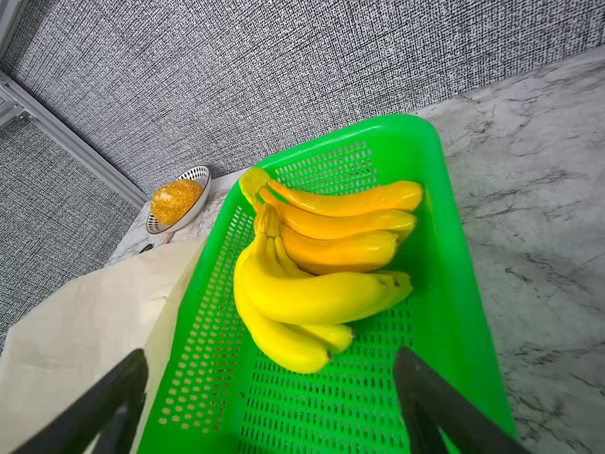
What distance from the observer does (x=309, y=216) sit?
0.33 meters

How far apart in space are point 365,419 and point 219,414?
0.14 meters

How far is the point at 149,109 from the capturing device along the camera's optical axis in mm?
550

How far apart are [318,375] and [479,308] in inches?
6.65

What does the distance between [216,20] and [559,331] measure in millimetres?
536

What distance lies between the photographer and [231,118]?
0.52 m

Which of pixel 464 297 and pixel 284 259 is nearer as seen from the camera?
pixel 464 297

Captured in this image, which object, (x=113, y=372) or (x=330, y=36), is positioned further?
(x=330, y=36)

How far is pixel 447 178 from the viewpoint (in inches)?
8.94

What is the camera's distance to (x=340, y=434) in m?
0.23

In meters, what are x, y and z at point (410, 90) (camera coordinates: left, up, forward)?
(-0.168, 0.203, 0.423)

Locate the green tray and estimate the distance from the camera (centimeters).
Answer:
[467, 275], 17.7 centimeters

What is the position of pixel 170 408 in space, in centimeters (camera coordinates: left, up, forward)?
(12.0, -15.2, 21.9)

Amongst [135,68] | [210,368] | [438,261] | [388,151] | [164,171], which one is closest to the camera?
[438,261]

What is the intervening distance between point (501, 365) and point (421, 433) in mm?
181

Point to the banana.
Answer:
[310, 275]

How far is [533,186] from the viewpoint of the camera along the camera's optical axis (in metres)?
0.29

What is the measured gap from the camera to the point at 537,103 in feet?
1.14

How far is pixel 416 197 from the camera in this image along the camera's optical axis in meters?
0.25
